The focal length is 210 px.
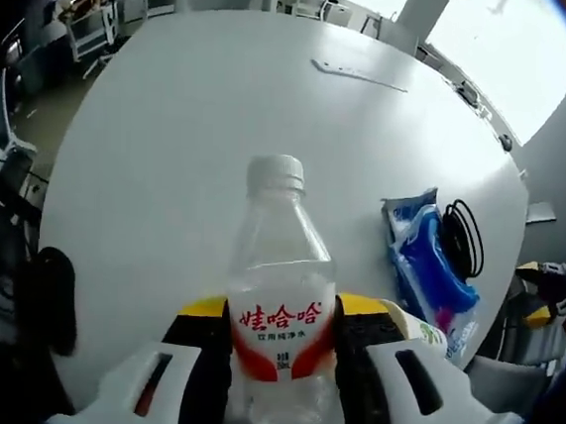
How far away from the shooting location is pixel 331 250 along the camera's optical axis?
0.182 meters

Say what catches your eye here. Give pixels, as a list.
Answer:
- water bottle (278,296)

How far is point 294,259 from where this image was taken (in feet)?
0.261

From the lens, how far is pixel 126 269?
0.132m

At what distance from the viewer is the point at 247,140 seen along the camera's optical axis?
21.5 cm

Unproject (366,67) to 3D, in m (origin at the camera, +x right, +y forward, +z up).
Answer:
(0.220, 0.423, 0.377)

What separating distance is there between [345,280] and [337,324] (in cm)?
9.3

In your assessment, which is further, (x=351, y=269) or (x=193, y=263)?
(x=351, y=269)

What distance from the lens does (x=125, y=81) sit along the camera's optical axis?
22.2 centimetres

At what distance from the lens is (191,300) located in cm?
13.8

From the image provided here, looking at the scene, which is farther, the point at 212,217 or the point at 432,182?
the point at 432,182

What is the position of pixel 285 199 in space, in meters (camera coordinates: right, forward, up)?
(0.001, 0.088, 0.005)

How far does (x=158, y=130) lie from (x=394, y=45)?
1.629 m

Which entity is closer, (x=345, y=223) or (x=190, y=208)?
(x=190, y=208)

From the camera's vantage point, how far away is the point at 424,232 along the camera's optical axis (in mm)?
167

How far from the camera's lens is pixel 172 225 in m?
0.159

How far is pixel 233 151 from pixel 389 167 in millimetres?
200

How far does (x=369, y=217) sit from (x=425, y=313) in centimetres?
12.0
